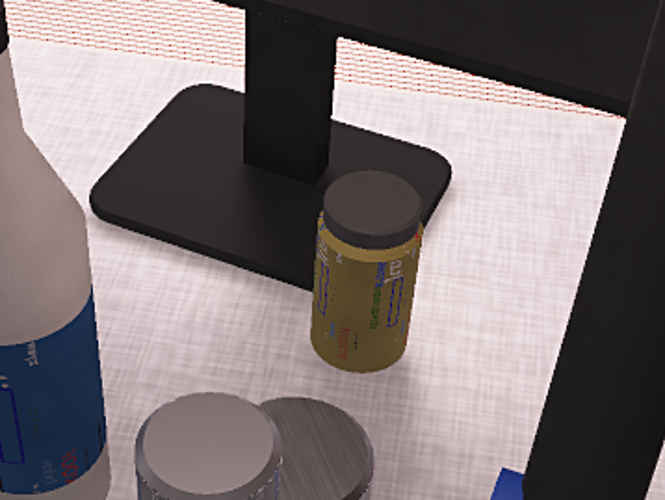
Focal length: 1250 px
> What's the distance to the jar seen at (365, 270) from the camera position?
That's 0.694 metres.
> Let me know whether the bottle seen at (8, 290) is farther from the camera than 0.95 metres. True or false?
false
> Where along the depth axis is the spot at (60, 270), counting from the camera?
0.546 metres or so.
> Tell me: the spot at (415, 38) or the spot at (234, 56), which is nearer the camera?
It looks like the spot at (415, 38) is nearer.
> For this image, determine the depth of the spot at (155, 210).
Estimated at 0.843 metres.
